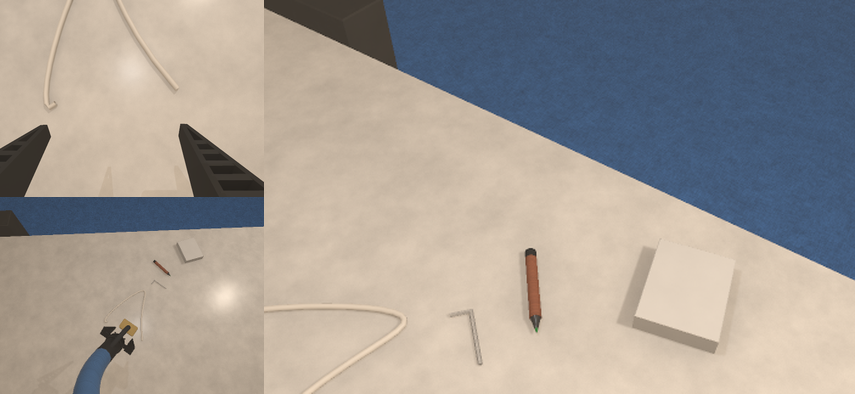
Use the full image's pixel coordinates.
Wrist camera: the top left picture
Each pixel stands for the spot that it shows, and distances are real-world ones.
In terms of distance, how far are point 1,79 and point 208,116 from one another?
0.962ft

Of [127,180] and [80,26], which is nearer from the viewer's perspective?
[127,180]

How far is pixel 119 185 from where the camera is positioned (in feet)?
0.736

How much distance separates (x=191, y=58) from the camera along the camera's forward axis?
0.232 metres

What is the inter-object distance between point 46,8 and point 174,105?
231mm

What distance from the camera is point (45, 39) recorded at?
24.9cm

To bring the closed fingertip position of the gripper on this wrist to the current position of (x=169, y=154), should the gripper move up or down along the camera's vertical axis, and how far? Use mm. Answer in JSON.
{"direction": "down", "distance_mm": 57}

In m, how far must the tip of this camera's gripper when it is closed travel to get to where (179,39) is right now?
0.192

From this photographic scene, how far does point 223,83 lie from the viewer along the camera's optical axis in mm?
227

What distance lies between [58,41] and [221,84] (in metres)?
0.232

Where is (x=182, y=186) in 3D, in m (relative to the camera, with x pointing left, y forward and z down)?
(-0.064, 0.219, 0.112)

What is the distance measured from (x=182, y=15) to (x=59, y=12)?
176 millimetres

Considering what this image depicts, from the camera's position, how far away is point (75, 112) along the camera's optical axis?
236 millimetres

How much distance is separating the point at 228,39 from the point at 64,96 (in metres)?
0.235

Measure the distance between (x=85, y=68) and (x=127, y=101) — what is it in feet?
0.248

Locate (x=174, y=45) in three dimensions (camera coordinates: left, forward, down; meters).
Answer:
(-0.058, 0.235, -0.072)

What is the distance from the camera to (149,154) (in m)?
0.225

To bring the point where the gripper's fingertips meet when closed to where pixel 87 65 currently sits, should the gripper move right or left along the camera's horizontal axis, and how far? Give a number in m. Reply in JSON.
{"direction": "left", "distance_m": 0.053}

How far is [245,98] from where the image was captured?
0.223 meters

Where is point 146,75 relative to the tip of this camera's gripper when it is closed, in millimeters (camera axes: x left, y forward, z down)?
(-29, 148, -48)

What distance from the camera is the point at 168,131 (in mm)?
226

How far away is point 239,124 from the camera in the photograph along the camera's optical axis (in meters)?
0.221

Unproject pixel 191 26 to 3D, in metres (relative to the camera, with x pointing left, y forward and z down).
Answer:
(-0.082, 0.236, -0.099)
